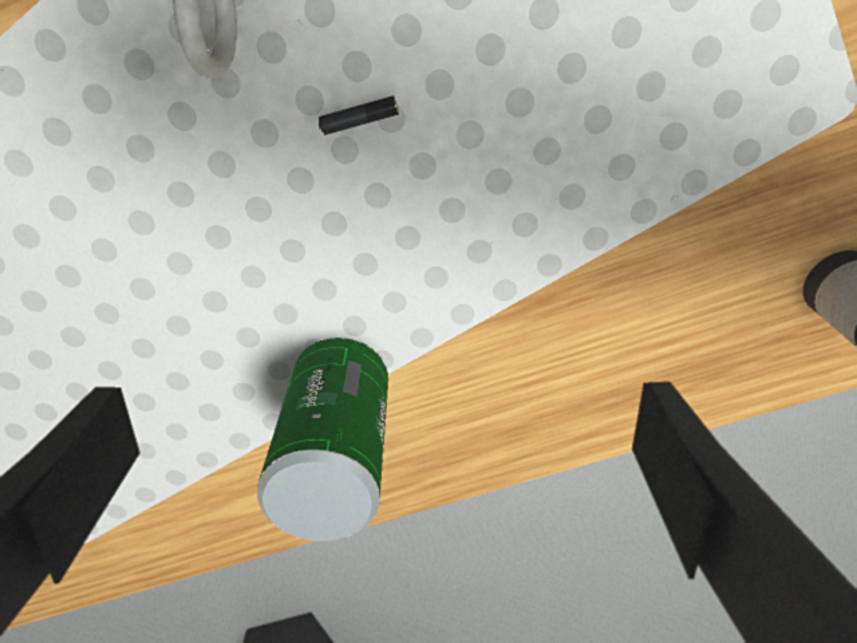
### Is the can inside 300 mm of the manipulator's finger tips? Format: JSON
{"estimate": true}

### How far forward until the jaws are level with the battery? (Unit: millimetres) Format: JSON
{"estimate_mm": 255}

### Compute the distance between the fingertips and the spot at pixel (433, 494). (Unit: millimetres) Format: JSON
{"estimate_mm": 392}

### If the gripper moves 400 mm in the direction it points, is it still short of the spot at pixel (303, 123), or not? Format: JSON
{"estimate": false}

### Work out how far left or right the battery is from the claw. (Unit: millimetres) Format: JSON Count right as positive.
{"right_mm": -30}

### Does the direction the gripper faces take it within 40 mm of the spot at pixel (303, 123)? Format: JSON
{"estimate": false}

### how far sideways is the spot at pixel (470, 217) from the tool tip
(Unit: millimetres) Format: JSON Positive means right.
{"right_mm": 35}

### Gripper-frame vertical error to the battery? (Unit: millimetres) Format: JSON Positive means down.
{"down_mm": -14}

